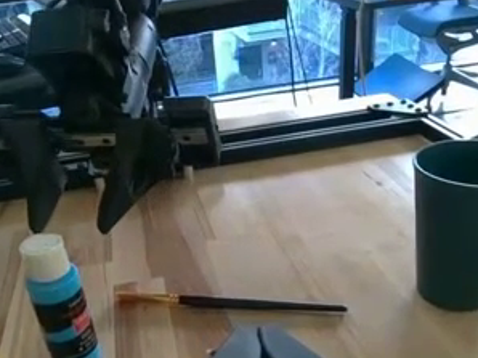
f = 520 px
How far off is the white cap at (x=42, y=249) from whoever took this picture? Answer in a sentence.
Seen from the camera, the white cap at (x=42, y=249) lies at a depth of 31.4cm.
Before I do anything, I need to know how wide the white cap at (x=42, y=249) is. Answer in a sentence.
The white cap at (x=42, y=249) measures 2.7cm across.
